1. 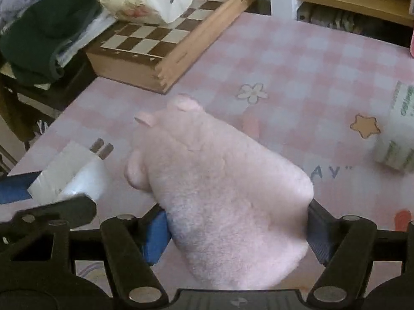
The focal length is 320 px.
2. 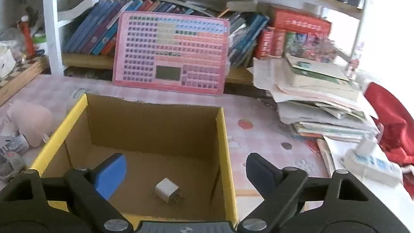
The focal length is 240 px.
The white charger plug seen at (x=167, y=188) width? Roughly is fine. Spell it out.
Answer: Thirty-three millimetres.
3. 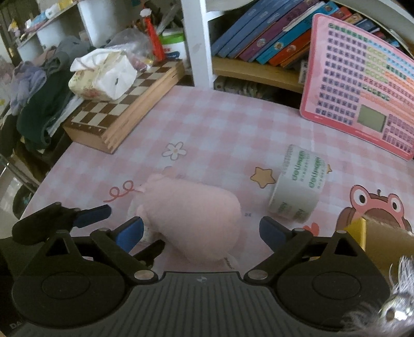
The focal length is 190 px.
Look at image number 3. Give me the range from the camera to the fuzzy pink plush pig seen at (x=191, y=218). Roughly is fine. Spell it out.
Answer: One hundred sixty-two millimetres.
